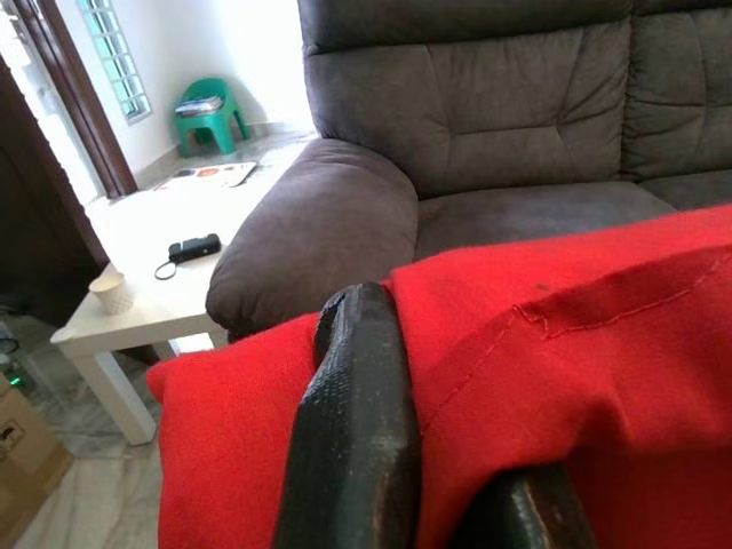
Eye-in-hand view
Tell me how far it is between the spot at pixel (108, 528) and the spot at pixel (235, 351). Use metres.
=> 1.034 m.
Distance from camera: which is greater, the spot at pixel (500, 169) or the spot at pixel (235, 351)?
=> The spot at pixel (500, 169).
Please give distance of the spot at pixel (500, 169) from the spot at pixel (235, 348). Use metres.
=> 0.913 m.
Figure out whether the spot at pixel (235, 348) or the spot at pixel (267, 455) is nearer the camera.
=> The spot at pixel (267, 455).
